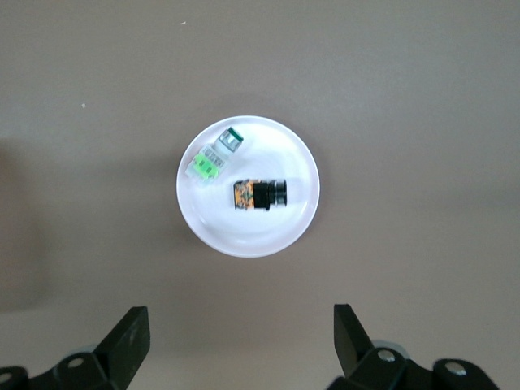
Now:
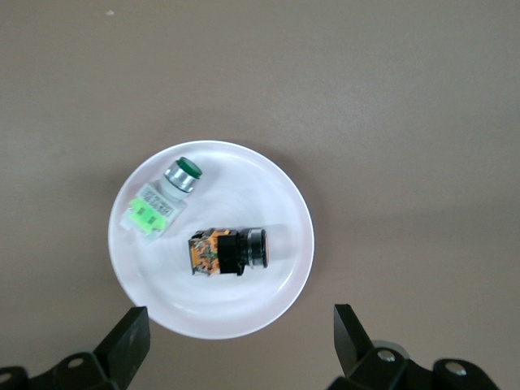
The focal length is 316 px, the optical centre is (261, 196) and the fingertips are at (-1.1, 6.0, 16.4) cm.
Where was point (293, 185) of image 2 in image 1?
[307, 150]
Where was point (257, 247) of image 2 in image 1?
[280, 191]
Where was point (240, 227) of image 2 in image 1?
[268, 178]
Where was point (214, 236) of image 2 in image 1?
[251, 183]
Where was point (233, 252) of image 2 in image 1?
[264, 194]
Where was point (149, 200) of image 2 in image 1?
[208, 155]
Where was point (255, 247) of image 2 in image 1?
[279, 191]
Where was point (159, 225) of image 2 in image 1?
[214, 173]
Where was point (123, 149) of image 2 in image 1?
[187, 119]
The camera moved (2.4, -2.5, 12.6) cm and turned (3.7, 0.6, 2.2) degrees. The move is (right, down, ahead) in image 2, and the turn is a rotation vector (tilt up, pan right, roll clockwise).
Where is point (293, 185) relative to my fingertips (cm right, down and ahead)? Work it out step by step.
In image 1: (307, 150)
Lens distortion: small
Corrected for the turn = (307, 150) rotated by (-3.7, -0.6, -2.2) degrees = (302, 169)
Parallax in y = 169 - 185 = -16 px
Pixels from centre = 169 - 196 = -27 px
Depth = (focal length * move down - pixels from centre * move ahead) / parallax = (316 * (-2.5) - (-27) * 12.6) / (-16) = (-790 - (-340.2)) / (-16) = -449.8 / (-16) = 28.1 cm
Right of the camera = (x - centre x) * depth / focal length = (293 - 261) * 28.1 / 316 = 2.8 cm
Down from the camera = (y - centre y) * depth / focal length = (185 - 196) * 28.1 / 316 = -1.0 cm
Offset = (right, down, depth) - fingertips = (2.8, -1.0, 28.1) - (-1.1, 6.0, 16.4) = (3.9, -7.0, 11.7) cm
Would closing now pinch that exact spot? no
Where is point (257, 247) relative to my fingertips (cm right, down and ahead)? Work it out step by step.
In image 1: (280, 191)
Lens distortion: small
Corrected for the turn = (280, 191) rotated by (-3.7, -0.6, -2.2) degrees = (277, 211)
Parallax in y = 211 - 247 = -36 px
Pixels from centre = 211 - 196 = 15 px
Depth = (focal length * move down - pixels from centre * move ahead) / parallax = (316 * (-2.5) - 15 * 12.6) / (-36) = (-790 - 189) / (-36) = -979 / (-36) = 27.2 cm
Right of the camera = (x - centre x) * depth / focal length = (257 - 261) * 27.2 / 316 = -0.3 cm
Down from the camera = (y - centre y) * depth / focal length = (247 - 196) * 27.2 / 316 = 4.4 cm
Offset = (right, down, depth) - fingertips = (-0.3, 4.4, 27.2) - (-1.1, 6.0, 16.4) = (0.8, -1.6, 10.8) cm
Would closing now pinch that exact spot? no
